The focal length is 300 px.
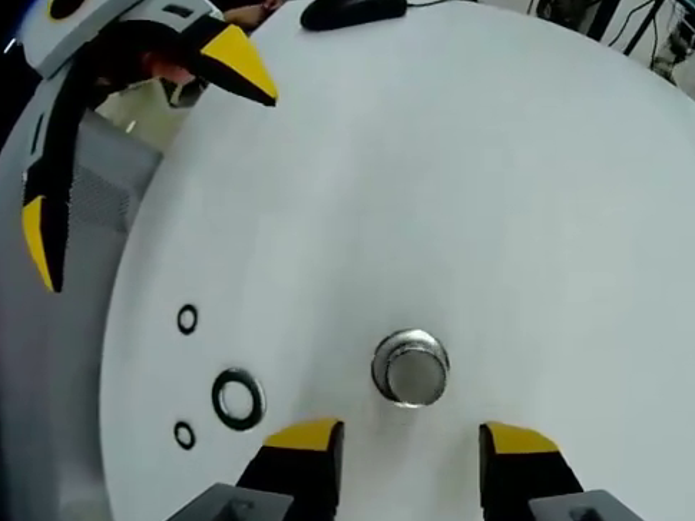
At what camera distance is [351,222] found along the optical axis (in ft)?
0.567

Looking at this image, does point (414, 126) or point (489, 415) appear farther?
point (414, 126)

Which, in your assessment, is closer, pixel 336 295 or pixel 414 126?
pixel 336 295

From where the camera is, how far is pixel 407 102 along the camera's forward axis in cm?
19.7

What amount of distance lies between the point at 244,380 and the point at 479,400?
0.420 feet

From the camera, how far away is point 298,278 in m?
0.168

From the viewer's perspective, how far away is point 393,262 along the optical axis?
0.161 metres

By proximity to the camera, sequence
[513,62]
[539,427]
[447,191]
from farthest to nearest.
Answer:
[513,62] → [447,191] → [539,427]

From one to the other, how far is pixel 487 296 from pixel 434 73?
182 mm

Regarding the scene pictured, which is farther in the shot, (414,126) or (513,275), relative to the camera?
(414,126)

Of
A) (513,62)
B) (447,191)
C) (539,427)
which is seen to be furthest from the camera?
(513,62)

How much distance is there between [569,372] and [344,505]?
0.476ft

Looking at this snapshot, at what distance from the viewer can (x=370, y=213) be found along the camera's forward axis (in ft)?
0.566

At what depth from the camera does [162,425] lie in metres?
0.156

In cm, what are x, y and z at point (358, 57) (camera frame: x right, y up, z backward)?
(0.2, 17.9, -22.5)

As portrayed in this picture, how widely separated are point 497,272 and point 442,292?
34 mm

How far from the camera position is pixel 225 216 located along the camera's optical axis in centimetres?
19.2

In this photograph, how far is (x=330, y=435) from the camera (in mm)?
89

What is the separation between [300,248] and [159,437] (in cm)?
16.4

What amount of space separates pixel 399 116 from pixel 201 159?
0.508ft

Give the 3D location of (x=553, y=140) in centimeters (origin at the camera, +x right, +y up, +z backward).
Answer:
(14.3, 9.2, -17.0)

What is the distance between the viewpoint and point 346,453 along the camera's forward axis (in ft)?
0.441

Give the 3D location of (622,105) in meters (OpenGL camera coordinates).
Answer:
(0.253, 0.167, -0.174)
